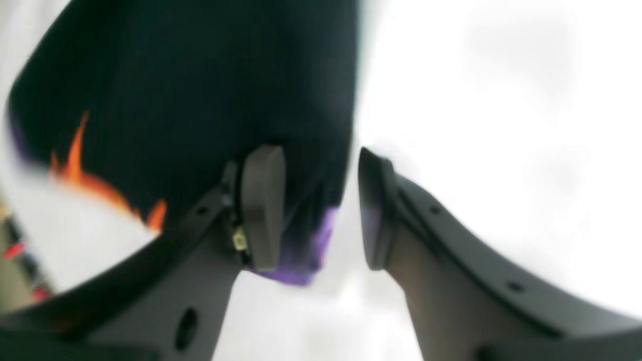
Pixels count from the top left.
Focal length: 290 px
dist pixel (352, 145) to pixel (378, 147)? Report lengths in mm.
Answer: Around 15 millimeters, point to point.
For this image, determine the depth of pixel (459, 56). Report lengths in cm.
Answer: Its depth is about 15.6 centimeters.
